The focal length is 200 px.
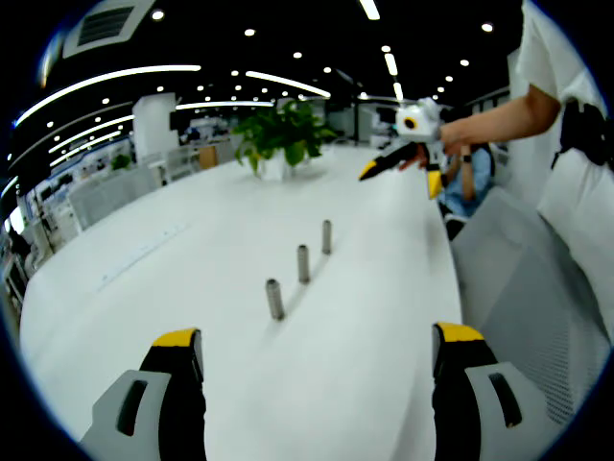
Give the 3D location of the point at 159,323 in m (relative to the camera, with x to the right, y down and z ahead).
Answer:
(-0.208, 0.119, 0.197)

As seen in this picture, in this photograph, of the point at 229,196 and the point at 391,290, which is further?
the point at 229,196

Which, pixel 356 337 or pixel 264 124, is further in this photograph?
pixel 264 124

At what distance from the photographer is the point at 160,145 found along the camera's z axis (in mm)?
3648

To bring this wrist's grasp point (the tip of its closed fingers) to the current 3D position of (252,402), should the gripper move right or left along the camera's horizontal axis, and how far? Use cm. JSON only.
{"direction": "left", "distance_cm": 6.0}

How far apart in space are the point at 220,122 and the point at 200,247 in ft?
20.107

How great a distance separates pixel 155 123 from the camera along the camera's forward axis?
10.943ft

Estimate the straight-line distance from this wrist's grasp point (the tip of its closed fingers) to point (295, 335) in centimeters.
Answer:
10.7

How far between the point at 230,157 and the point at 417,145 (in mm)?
4506

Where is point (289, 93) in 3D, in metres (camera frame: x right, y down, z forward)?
(-0.744, -4.268, 5.066)

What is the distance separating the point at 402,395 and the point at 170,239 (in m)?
0.499

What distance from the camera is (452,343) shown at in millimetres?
67

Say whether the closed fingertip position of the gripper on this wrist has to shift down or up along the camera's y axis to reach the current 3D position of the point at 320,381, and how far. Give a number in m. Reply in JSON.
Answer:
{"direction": "down", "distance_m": 0.081}

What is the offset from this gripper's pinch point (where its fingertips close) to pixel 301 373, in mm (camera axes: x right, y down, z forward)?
(-15, 76, 50)

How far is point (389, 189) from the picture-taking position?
643 mm

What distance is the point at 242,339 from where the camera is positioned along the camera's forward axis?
19.7cm

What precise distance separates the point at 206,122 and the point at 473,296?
6.366 meters

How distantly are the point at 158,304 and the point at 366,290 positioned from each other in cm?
30.4

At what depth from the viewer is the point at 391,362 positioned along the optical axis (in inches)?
6.66

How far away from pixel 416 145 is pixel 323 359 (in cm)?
37.9

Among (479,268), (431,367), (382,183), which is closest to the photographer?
(431,367)

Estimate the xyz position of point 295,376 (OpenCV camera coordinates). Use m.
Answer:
(-0.017, 0.136, 0.162)

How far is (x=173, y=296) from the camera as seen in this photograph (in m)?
0.241

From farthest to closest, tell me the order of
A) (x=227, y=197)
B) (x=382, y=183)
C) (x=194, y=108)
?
1. (x=194, y=108)
2. (x=382, y=183)
3. (x=227, y=197)

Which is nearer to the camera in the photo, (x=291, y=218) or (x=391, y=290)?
(x=391, y=290)

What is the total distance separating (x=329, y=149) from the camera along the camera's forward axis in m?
1.578

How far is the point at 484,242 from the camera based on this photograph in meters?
0.258
